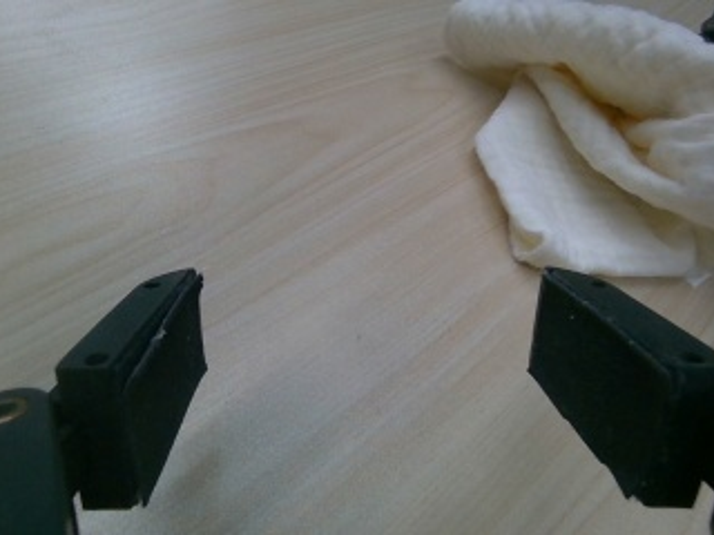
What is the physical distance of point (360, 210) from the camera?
0.628ft

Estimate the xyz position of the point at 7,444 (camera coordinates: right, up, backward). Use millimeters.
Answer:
(-42, -21, -54)

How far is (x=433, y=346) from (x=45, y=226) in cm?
13.7

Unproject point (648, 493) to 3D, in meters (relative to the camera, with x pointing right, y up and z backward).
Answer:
(0.042, -0.033, -0.073)

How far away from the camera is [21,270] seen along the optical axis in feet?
0.472

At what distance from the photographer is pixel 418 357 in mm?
159

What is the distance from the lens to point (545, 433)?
0.503 feet

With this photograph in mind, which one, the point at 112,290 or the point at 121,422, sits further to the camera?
the point at 112,290

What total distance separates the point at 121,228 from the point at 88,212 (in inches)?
0.54

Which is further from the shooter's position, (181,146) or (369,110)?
(369,110)

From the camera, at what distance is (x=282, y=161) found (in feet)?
0.649

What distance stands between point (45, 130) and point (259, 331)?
0.396 feet

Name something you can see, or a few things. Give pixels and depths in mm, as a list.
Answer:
- cloth [630, 134]: 217 mm

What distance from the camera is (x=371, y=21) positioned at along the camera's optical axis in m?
0.284

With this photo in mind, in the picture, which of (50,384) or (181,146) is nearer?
(50,384)

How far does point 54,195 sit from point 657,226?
0.242 metres

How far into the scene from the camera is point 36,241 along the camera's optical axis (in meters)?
0.151

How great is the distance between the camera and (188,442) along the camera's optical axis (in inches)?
5.02
